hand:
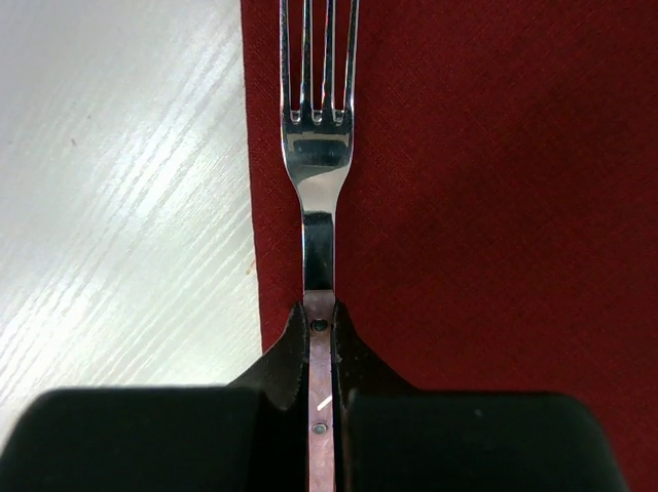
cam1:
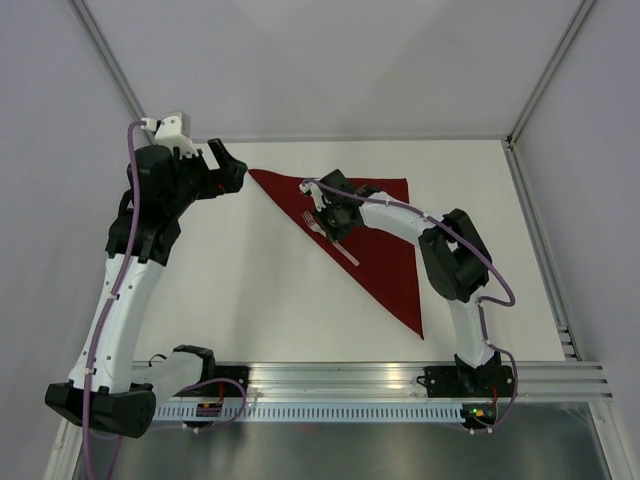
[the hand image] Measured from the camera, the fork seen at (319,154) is 13.2 cm away.
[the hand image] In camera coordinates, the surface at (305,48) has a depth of 12.8 cm.
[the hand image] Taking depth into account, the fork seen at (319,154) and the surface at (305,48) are 3.4 cm apart.
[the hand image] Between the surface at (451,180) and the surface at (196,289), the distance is 11.6 cm.
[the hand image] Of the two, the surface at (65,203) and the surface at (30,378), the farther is the surface at (30,378).
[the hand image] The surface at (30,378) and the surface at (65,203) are 10.0 cm apart.
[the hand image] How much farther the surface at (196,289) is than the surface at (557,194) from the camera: 2.6 cm.
